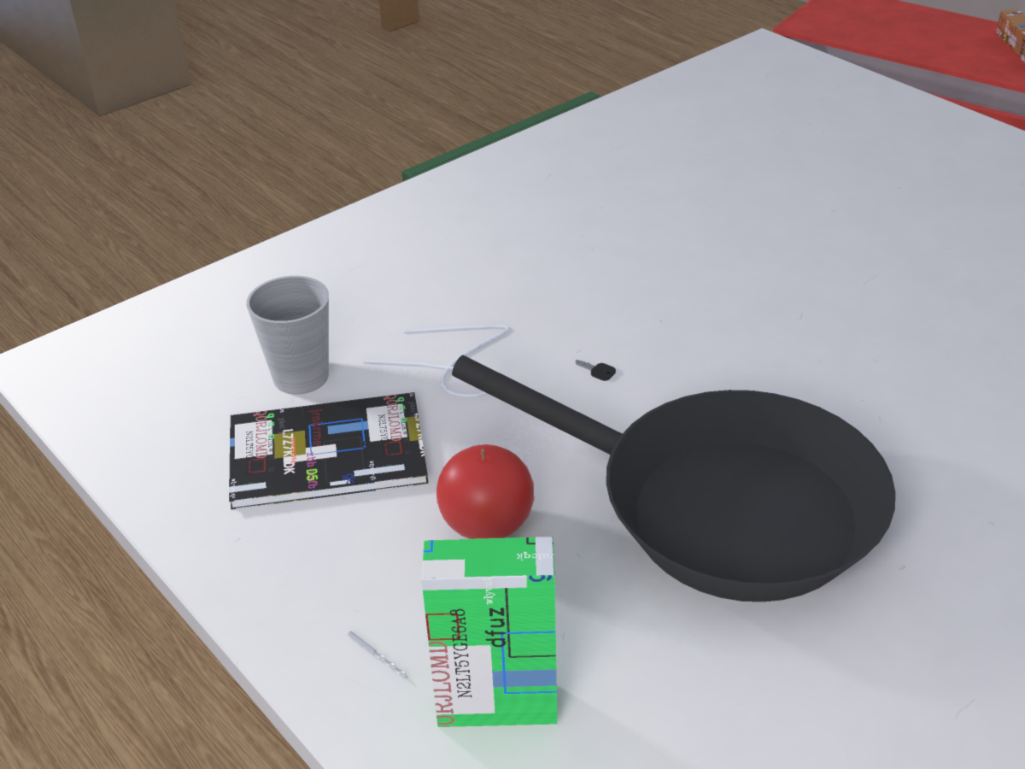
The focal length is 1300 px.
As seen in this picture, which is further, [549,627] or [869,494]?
[869,494]

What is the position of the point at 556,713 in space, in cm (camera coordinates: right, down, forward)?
(3.2, 24.0, 95.4)

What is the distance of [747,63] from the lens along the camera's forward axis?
1.818m

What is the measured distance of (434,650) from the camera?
2.983 ft

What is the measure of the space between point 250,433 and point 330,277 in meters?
0.277

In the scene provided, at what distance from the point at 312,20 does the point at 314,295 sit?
10.599 feet

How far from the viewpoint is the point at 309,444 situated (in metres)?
1.201

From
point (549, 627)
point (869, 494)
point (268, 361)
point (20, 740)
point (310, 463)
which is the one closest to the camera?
point (549, 627)

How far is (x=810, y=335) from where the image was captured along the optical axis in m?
1.324

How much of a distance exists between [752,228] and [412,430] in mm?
507

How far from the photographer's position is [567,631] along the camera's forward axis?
1.031 metres

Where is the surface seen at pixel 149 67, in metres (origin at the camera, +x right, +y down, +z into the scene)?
(-1.058, -0.923, 3.802)

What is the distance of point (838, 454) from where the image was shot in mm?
1150

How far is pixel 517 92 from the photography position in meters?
3.810

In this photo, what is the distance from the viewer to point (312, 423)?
1.225 metres

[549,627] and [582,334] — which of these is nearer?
[549,627]

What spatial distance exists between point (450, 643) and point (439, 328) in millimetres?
504
